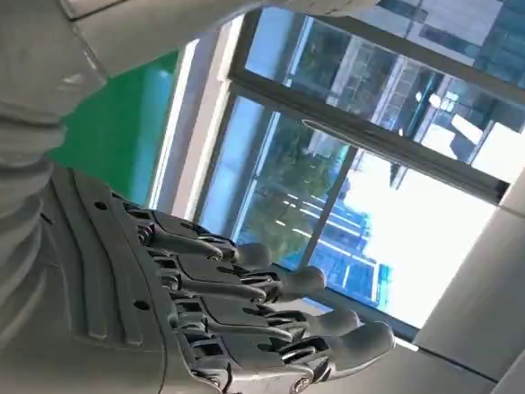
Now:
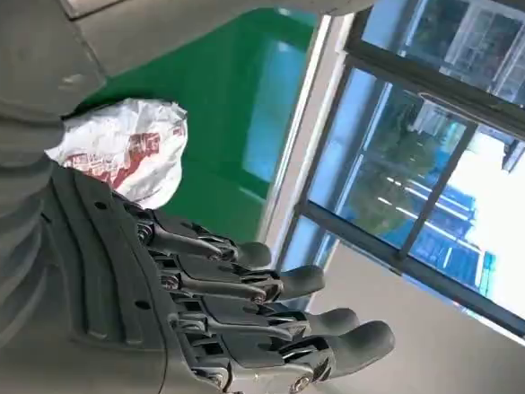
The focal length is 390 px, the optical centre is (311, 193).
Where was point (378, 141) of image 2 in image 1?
[273, 165]
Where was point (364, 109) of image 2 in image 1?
[252, 136]
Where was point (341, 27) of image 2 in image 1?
[223, 56]
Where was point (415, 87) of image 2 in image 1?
[299, 115]
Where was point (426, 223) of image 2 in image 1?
[324, 243]
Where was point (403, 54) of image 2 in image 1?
[288, 83]
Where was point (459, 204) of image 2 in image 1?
[352, 222]
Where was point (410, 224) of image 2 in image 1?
[305, 245]
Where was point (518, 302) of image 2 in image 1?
[405, 310]
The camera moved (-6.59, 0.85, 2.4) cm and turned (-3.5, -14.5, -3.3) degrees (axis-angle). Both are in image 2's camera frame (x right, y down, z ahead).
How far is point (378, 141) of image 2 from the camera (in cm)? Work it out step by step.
Match in image 1: (273, 165)
Lens distortion: small
Corrected for the turn = (273, 165) rotated by (3.5, 14.5, 3.3) degrees = (375, 141)
Shift in x = 375 - 378 = -3 px, too small to triangulate
Estimated depth ~ 307.6 cm
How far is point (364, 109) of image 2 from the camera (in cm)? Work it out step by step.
Match in image 1: (252, 136)
Lens distortion: small
Corrected for the turn = (252, 136) rotated by (3.5, 14.5, 3.3) degrees = (355, 111)
Shift in x = 355 - 364 = -9 px, too small to triangulate
Estimated depth ~ 303.1 cm
